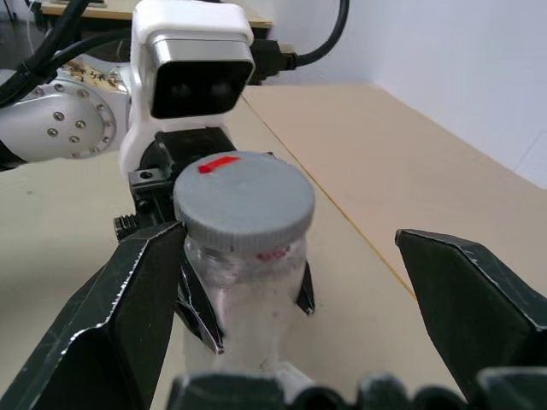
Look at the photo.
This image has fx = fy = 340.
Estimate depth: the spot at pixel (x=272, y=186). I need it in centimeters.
11.7
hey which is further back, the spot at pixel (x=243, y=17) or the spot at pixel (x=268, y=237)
spot at pixel (x=243, y=17)
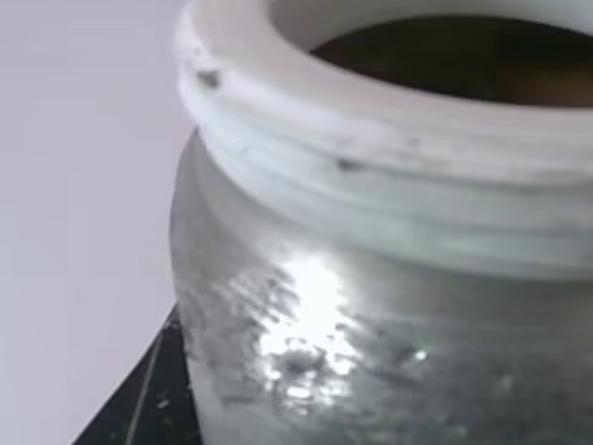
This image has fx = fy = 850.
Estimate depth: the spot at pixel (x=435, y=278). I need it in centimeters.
5.2
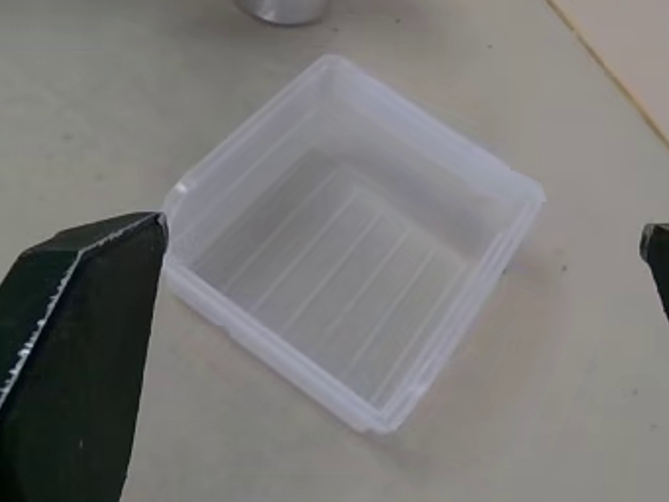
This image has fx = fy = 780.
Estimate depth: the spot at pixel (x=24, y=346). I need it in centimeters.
6.6
